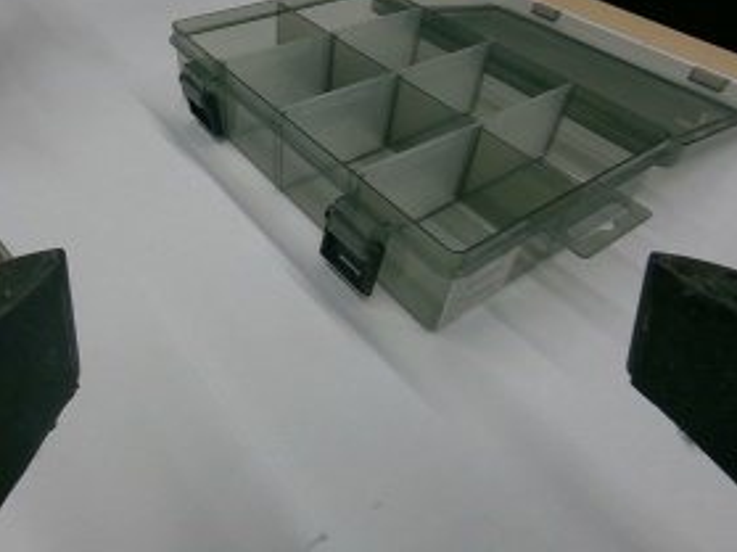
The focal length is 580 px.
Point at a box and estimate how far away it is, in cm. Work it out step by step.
Position in the image: (458, 122)
Endpoints: (172, 39), (635, 226)
Apparent size = sqrt((635 - 172)^2 + (226 - 39)^2) = 499 px
Actual size: about 21.8 cm
Distance = focal length * actual size / apparent size = 580 * 21.8 / 499 = 25.3 cm
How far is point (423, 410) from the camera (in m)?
0.18
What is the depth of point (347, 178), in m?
0.20
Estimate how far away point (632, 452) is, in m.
0.17
